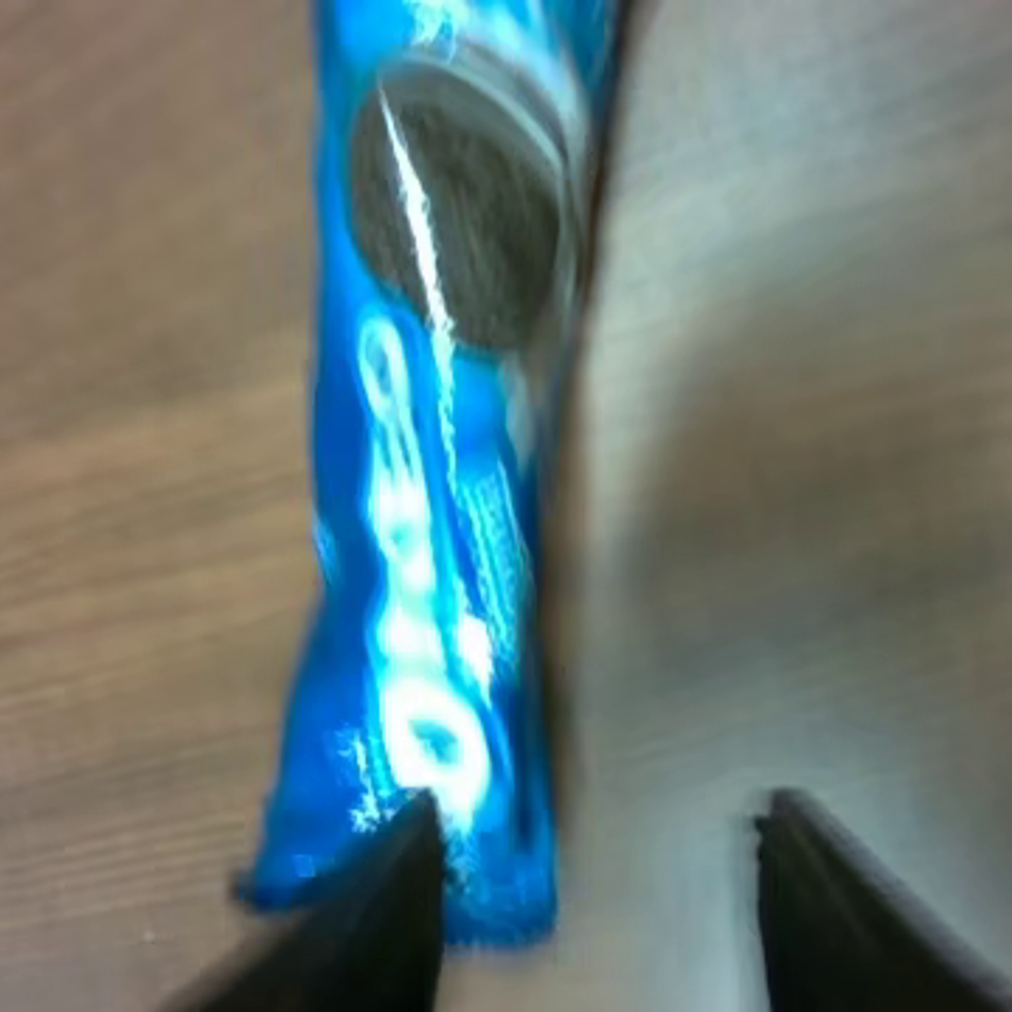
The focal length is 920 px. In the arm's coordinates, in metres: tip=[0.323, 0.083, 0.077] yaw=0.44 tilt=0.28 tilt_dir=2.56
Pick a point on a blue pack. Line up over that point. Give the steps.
Blue pack: pixel (465, 82)
Going straight down, the gripper lands at: (662, 599)
Error right in the image ≈ -0.030 m
Error up in the image ≈ 0.089 m
Image right, in the arm's axes = (cos(yaw), sin(yaw)) = (cos(0.44), sin(0.44)) = (0.905, 0.426)
Image up, in the arm's axes = (-sin(yaw), cos(yaw)) = (-0.426, 0.905)
Move = error right * image right + error up * image up = -0.030 * (0.905, 0.426) + 0.089 * (-0.426, 0.905) = (-0.065, 0.068) m
New position = tip + move = (0.323, 0.083) + (-0.065, 0.068) = (0.258, 0.151) m
Length of the move = sqrt((-0.065)^2 + 0.068^2) = 0.094 m
Lined up before moving (within 0.02 m)? 0.094 >= 0.02, so no
